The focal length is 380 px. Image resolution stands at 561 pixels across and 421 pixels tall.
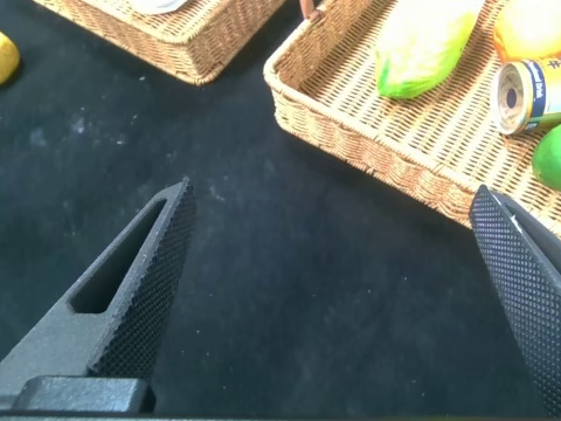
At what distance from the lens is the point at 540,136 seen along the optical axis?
35.6 cm

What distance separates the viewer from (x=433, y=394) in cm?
28.8

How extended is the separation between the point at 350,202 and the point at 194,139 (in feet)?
0.616

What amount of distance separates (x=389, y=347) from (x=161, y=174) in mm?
286

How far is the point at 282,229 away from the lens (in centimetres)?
36.7

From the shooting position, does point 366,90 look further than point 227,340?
Yes

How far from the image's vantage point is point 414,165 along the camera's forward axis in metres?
0.307

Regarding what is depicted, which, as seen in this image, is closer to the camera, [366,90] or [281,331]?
[281,331]

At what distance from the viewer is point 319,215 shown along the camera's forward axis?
0.367m

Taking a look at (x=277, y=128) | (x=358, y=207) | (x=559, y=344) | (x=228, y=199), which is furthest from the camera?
(x=277, y=128)

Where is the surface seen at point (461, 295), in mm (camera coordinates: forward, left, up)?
(316, -156, -73)

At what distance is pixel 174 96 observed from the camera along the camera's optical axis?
460 millimetres

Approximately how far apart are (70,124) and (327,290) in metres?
0.362

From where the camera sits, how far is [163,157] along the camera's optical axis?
1.394 feet

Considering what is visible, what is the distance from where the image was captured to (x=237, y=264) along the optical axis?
0.359m

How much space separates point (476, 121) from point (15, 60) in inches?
22.26

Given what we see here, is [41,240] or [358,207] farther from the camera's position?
[41,240]

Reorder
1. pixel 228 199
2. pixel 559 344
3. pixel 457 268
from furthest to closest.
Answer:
pixel 228 199 > pixel 457 268 > pixel 559 344

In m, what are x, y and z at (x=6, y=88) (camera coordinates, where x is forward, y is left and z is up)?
(0.509, 0.352, 0.157)

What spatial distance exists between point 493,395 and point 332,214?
0.657 feet

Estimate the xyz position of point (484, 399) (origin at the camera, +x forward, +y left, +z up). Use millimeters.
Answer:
(281, -158, -146)

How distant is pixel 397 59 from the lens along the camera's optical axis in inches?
14.12

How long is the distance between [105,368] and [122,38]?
1.628 ft
